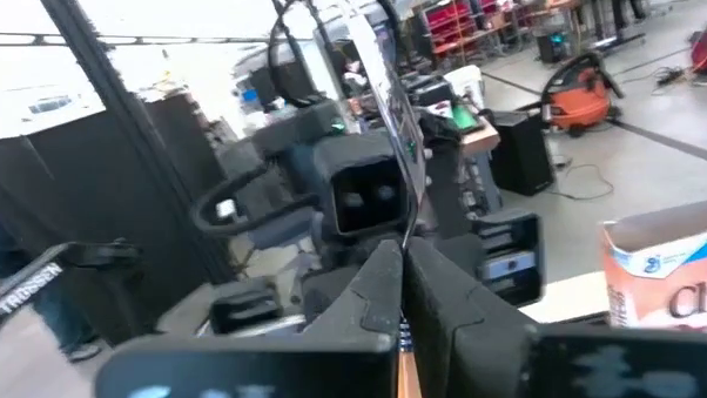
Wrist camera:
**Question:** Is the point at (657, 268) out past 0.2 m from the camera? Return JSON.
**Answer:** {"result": true}

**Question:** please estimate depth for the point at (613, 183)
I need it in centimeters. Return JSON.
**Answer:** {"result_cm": 267.3}

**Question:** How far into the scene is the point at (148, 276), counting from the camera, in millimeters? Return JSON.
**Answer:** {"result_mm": 3386}

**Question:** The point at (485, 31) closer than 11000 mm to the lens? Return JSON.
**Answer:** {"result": true}

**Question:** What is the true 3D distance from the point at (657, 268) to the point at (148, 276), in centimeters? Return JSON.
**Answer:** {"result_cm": 375.7}

